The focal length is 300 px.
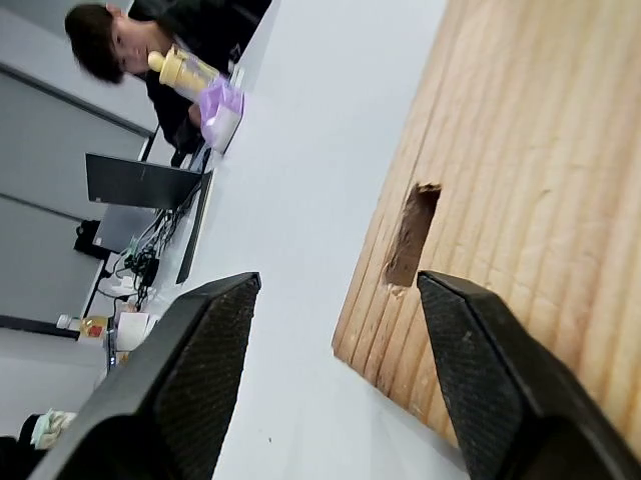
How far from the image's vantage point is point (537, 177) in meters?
0.09

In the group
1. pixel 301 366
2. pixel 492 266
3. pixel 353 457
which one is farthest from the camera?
pixel 301 366

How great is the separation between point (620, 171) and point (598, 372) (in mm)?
50

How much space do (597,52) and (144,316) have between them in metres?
0.78

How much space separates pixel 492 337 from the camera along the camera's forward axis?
0.198 ft

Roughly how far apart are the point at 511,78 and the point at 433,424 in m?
0.12

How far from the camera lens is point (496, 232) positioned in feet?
0.32

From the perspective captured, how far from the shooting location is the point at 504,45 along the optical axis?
116 millimetres

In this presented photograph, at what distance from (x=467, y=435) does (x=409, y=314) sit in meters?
0.05

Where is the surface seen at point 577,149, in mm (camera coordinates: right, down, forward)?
(69, -31, 85)

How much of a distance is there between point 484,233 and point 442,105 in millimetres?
68

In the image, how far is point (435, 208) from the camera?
12.8 cm

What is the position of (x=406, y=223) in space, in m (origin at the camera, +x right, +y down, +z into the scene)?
(0.033, -0.016, 0.131)

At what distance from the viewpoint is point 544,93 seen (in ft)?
0.32

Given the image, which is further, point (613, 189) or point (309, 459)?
point (309, 459)

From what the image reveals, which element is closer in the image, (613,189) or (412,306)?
(613,189)

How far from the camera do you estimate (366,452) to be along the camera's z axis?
0.394ft

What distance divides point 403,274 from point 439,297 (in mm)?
47

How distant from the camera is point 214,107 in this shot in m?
0.55

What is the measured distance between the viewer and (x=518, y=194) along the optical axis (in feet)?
0.31

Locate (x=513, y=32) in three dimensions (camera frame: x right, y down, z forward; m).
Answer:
(0.069, -0.086, 0.114)

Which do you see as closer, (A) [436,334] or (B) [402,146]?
(A) [436,334]

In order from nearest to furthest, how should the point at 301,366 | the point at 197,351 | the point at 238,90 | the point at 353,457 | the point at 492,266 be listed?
1. the point at 197,351
2. the point at 492,266
3. the point at 353,457
4. the point at 301,366
5. the point at 238,90
